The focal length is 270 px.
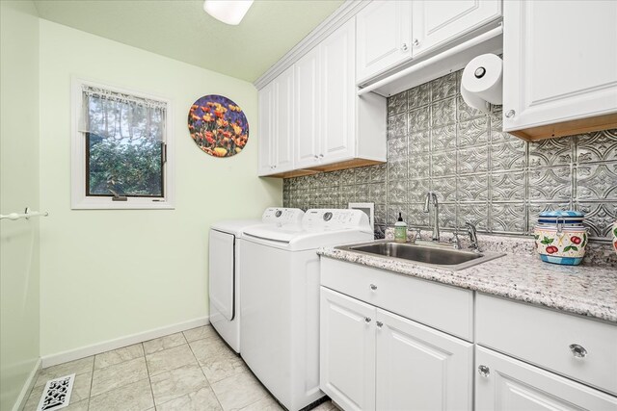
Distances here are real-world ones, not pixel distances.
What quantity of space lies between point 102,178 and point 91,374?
1393mm

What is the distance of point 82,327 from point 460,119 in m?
2.96

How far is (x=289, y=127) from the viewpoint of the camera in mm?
2330

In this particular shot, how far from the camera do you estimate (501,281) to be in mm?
832

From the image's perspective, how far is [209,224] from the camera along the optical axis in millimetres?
2557

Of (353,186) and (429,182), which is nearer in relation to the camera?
(429,182)

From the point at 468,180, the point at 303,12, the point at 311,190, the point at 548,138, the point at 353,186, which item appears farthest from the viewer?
the point at 311,190

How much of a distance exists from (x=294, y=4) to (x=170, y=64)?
1.32 m

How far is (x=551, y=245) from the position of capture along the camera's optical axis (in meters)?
1.07

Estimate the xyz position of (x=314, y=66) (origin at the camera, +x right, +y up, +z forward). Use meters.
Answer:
(0.05, 1.06, 2.03)

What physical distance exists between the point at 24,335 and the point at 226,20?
2224 millimetres

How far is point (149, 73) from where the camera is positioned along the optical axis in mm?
2275

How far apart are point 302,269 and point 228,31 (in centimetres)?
181

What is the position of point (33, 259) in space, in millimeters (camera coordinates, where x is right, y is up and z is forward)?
(-1782, -349, 1719)

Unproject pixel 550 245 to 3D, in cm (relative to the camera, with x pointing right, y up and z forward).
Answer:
(98, -16, 107)

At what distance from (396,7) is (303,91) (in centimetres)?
89

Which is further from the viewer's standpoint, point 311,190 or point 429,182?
point 311,190

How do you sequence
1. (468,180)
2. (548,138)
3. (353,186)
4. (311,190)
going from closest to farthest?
(548,138) < (468,180) < (353,186) < (311,190)

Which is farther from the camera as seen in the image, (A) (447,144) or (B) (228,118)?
(B) (228,118)

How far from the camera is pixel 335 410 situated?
146 centimetres

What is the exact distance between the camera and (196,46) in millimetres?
2166

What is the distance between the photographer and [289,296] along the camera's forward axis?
4.57 ft

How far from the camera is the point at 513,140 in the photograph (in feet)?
4.31
